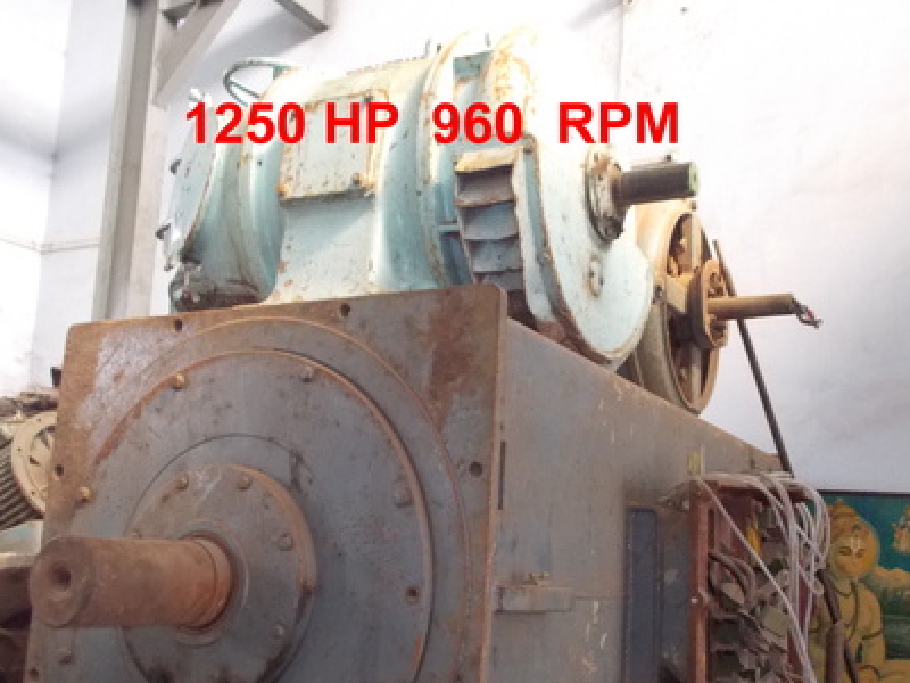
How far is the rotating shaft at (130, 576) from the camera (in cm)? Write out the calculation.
Edges: (28, 581), (232, 581)
True span ≈ 34.9 cm
Span in the image = 232 − 28 = 204 px
Focal length ≈ 950 px
Depth = focal length × true span / span in the image = 950 × 34.9 / 204 = 162.5 cm
